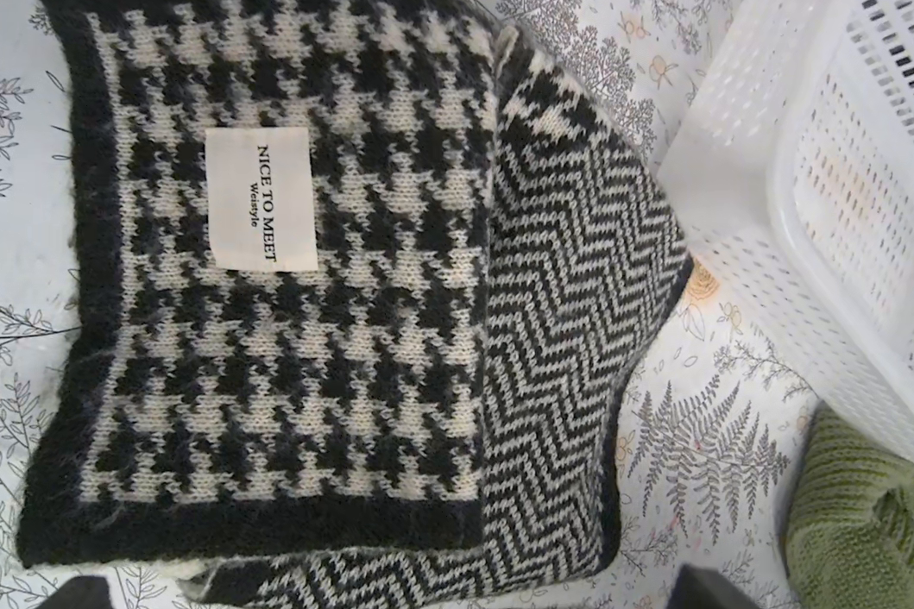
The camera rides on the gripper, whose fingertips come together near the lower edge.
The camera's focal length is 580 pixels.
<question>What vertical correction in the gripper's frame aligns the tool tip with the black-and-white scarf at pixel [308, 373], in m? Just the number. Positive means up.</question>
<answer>-0.041</answer>
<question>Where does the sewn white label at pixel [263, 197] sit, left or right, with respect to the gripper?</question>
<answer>left</answer>
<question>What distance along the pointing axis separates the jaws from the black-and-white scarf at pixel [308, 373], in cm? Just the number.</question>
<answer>11.2</answer>
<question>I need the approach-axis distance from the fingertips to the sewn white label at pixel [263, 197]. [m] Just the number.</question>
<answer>0.138</answer>
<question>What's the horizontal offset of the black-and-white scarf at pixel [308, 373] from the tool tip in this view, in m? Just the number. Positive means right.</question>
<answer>-0.027</answer>
